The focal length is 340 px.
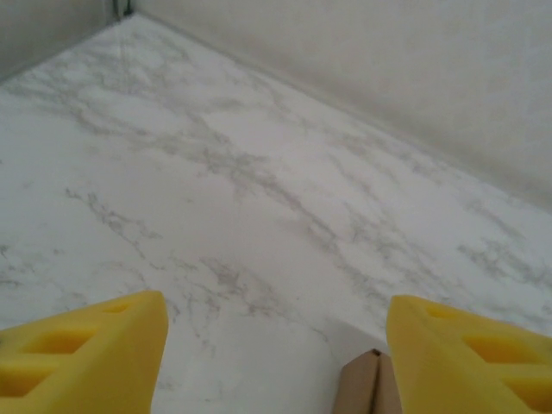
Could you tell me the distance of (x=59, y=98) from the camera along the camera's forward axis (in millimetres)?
372

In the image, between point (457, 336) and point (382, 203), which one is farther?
point (382, 203)

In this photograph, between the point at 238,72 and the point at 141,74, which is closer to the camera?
the point at 141,74

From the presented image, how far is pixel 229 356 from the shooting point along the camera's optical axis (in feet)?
0.868

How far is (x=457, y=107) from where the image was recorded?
1.624 ft

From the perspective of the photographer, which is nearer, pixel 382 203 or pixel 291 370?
pixel 291 370

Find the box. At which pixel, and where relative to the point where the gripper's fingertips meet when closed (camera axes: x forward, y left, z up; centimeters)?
(369, 386), offset (12.7, -6.2, -9.1)

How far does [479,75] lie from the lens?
45.5 centimetres

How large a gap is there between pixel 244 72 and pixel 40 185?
0.325 metres

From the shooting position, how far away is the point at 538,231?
0.488 m

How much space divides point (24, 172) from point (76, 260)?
0.106m

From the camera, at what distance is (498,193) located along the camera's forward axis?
518 mm

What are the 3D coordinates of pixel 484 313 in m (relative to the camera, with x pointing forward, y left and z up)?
(0.366, -0.229, -0.118)

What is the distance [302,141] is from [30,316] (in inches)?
13.45

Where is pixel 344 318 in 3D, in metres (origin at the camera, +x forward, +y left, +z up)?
(0.313, -0.065, -0.105)

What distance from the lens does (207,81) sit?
471 millimetres

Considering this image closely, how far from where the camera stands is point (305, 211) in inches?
14.90

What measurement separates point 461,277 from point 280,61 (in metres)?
0.407
